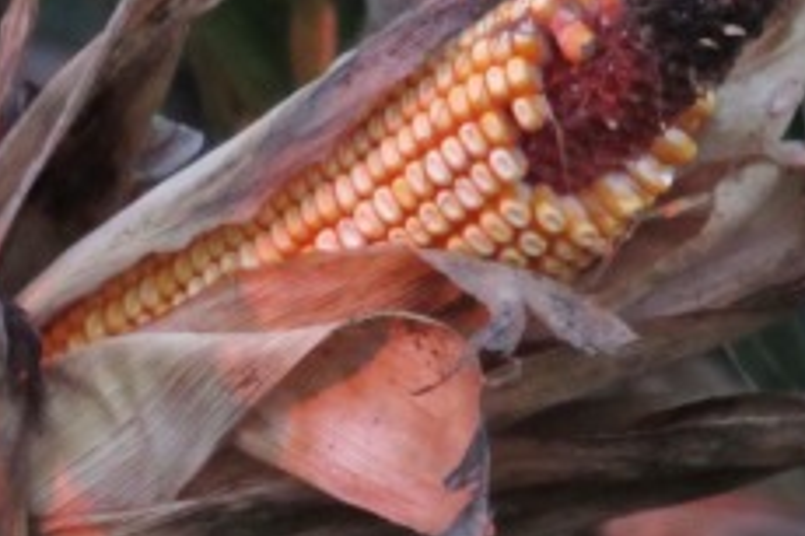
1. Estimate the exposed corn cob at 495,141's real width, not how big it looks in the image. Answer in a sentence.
The breadth of the exposed corn cob at 495,141 is about 0.053 m.
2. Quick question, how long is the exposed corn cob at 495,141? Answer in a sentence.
The true length of the exposed corn cob at 495,141, not its pixel size, is 0.166 m.
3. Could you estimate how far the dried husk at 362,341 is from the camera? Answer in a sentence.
The picture puts the dried husk at 362,341 at a depth of 0.858 m.
